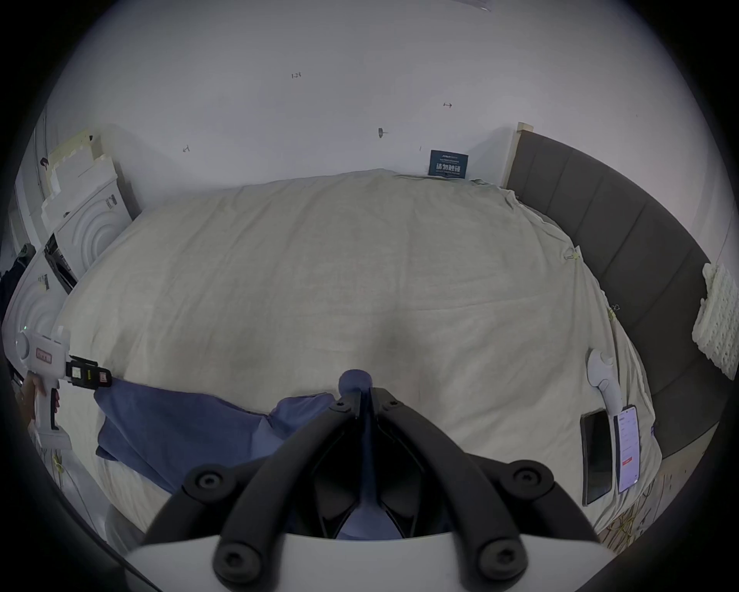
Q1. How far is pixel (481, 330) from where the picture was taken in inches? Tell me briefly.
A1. Somewhere near 12.0 in.

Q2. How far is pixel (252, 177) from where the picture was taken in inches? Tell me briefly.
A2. Somewhere near 33.7 in.

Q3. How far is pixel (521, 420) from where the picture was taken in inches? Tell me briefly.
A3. Somewhere near 8.4 in.

